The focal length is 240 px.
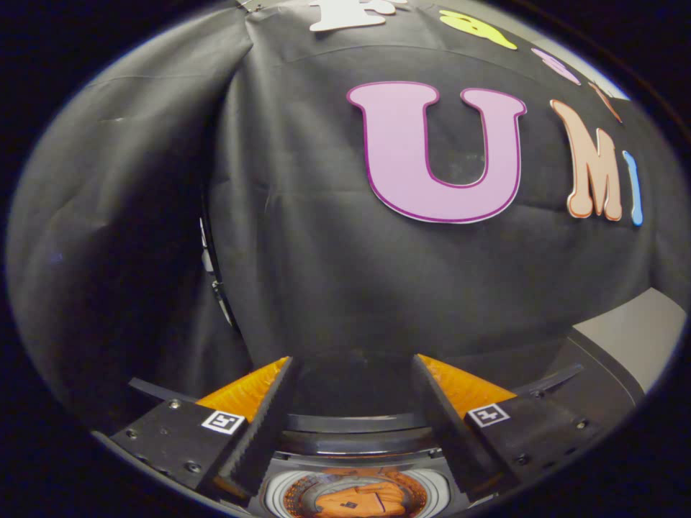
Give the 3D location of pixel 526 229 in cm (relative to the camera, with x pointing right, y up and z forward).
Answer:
(29.1, 6.0, 29.7)

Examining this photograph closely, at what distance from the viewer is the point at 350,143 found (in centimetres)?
31.7

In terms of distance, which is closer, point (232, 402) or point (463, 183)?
point (232, 402)

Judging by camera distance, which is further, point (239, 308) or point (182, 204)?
point (239, 308)

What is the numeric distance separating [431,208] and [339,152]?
16.8cm

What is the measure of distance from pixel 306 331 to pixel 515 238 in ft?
1.29

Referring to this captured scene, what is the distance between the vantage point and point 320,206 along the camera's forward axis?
34.5cm

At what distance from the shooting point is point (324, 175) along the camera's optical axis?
0.34 meters

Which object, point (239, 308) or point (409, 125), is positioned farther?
point (239, 308)

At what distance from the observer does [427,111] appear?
0.27 metres

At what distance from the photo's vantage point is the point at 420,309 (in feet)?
1.20

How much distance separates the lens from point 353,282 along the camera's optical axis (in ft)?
1.20

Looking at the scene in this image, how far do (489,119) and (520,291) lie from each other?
1.107 ft

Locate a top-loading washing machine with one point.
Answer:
[358, 439]

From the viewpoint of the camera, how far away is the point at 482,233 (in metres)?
0.32

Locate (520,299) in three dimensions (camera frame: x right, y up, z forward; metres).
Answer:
(0.313, -0.080, 0.332)

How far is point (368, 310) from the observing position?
374mm

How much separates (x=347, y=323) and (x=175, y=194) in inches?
13.70
